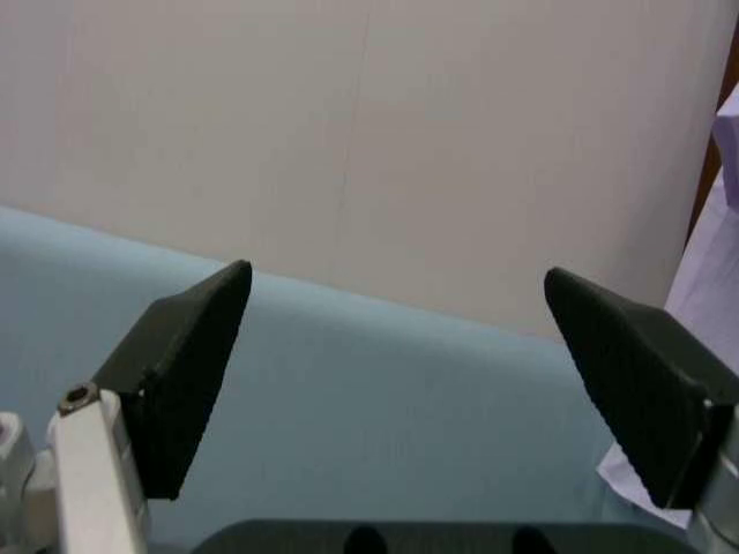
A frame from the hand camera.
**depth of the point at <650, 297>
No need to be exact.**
I'd say 83 cm.

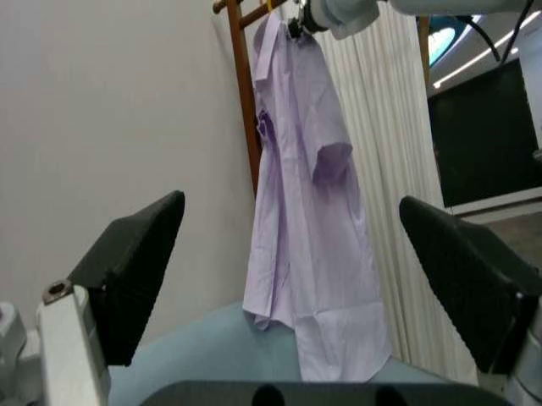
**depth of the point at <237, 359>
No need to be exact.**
I'd say 68 cm.

